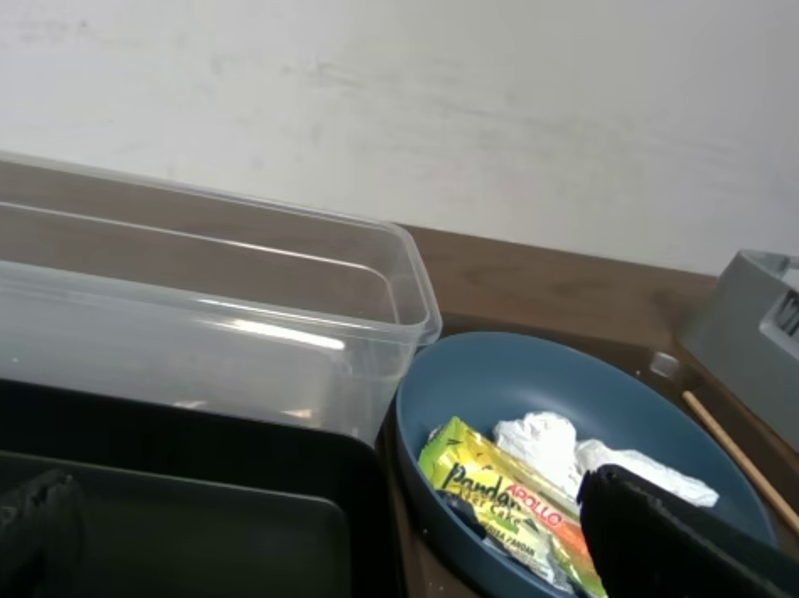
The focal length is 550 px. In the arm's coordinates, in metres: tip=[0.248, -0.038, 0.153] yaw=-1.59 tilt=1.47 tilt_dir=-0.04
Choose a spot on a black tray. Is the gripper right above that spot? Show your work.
Black tray: at (241, 519)
Going straight down, the gripper lands: below the picture
Error right in the picture ≈ -0.006 m
Error up in the picture ≈ 0.108 m
Picture right, in the arm's axes = (cos(yaw), sin(yaw)) = (cos(-1.59), sin(-1.59)) = (-0.019, -1.000)
Picture up, in the arm's axes = (-sin(yaw), cos(yaw)) = (1.000, -0.019)
Move = error right × picture right + error up × picture up = -0.006 × (-0.019, -1.000) + 0.108 × (1.000, -0.019) = (0.108, 0.004) m
New position = tip + move = (0.248, -0.038) + (0.108, 0.004) = (0.356, -0.034) m
Length of the move = √(0.108² + 0.004²) = 0.108 m
Lined up (within 0.02 m)? 0.108 ≥ 0.02, so no
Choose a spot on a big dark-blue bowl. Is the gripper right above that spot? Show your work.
Big dark-blue bowl: at (484, 378)
Going straight down, the gripper lands: below the picture
Error right in the picture ≈ 0.140 m
Error up in the picture ≈ 0.227 m
Picture right, in the arm's axes = (cos(yaw), sin(yaw)) = (cos(-1.59), sin(-1.59)) = (-0.019, -1.000)
Picture up, in the arm's axes = (-sin(yaw), cos(yaw)) = (1.000, -0.019)
Move = error right × picture right + error up × picture up = 0.140 × (-0.019, -1.000) + 0.227 × (1.000, -0.019) = (0.224, -0.144) m
New position = tip + move = (0.248, -0.038) + (0.224, -0.144) = (0.472, -0.182) m
Length of the move = √(0.224² + (-0.144)²) = 0.266 m
Lined up (within 0.02 m)? 0.266 ≥ 0.02, so no
